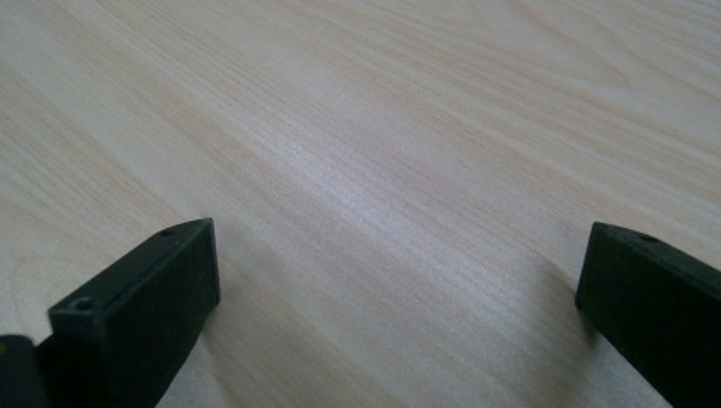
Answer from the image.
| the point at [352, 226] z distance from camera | 10.9 centimeters |
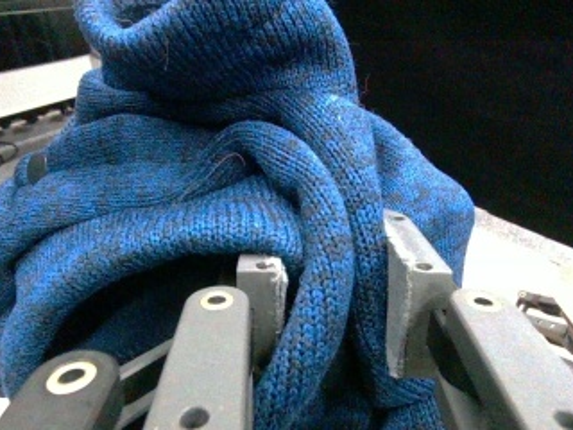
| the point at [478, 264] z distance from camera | 48.1 centimeters |
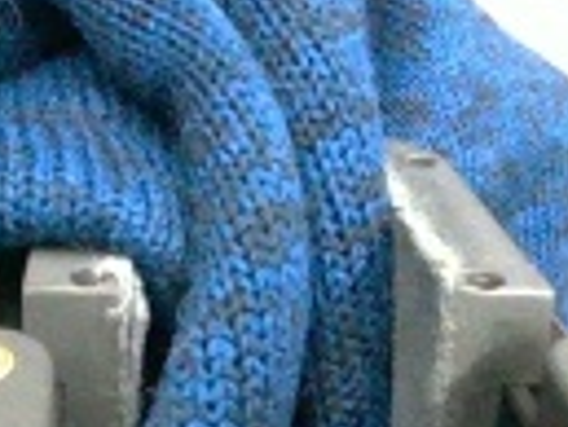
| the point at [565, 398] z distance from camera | 7.3 centimeters |
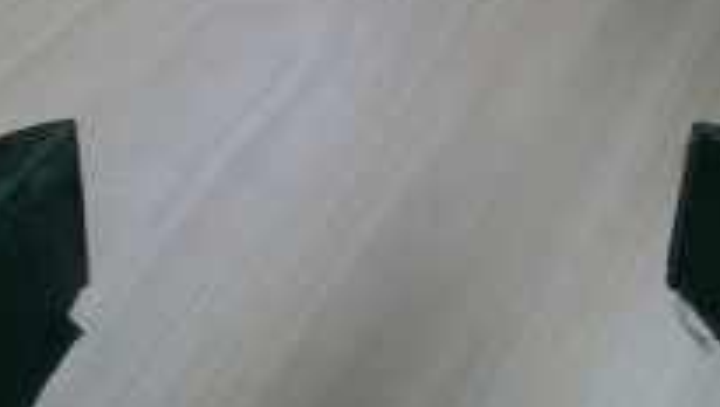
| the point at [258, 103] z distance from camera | 20.7 centimeters |
